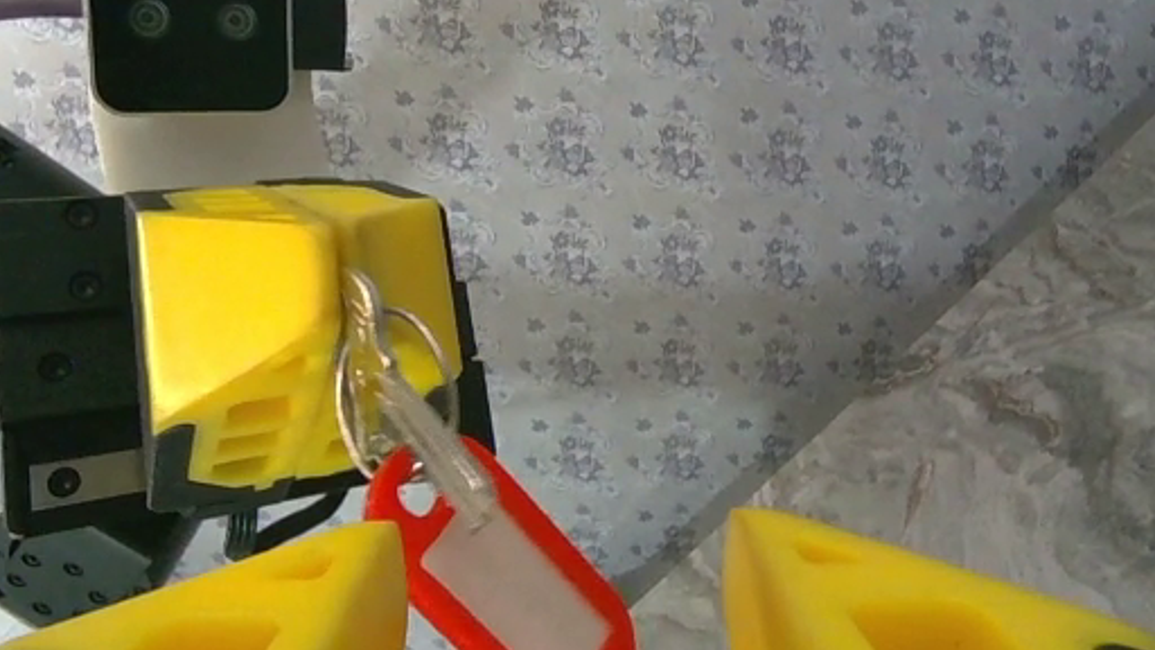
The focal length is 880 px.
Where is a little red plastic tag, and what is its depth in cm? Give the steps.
Position in the image: (508, 587)
Edge pixels: (452, 640), (564, 535)
Apparent size = √((564 − 452)² + (640 − 535)²) = 154 px
True size ≈ 2.0 cm
Depth = focal length × true size ÷ apparent size = 880 × 2.0 ÷ 154 = 11.4 cm
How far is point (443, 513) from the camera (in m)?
0.11
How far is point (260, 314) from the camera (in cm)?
12.4
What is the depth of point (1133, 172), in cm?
63.4
